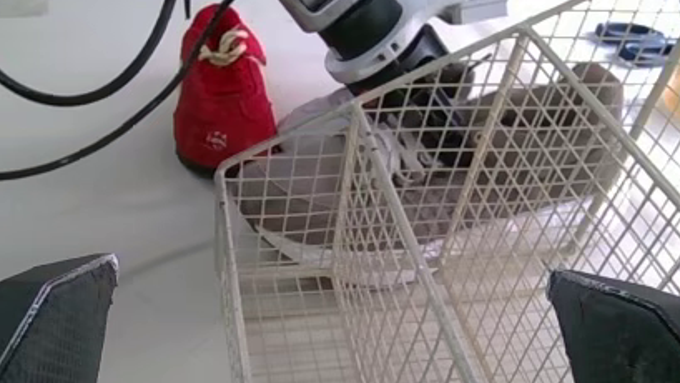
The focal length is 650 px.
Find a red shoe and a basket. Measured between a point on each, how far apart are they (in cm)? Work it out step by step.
Red shoe: pixel (223, 115), depth ≈ 44.4 cm
Basket: pixel (343, 342), depth ≈ 37.4 cm
Difference in the image plane ≈ 16.4 cm
Depth difference = 44.4 - 37.4 = 7.0 cm
Total distance = √(difference in the image plane² + depth difference²) = √(16.4² + 7.0²) = 17.8 cm
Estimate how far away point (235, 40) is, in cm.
46.0
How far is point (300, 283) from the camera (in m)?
0.399
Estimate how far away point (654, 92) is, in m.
0.331
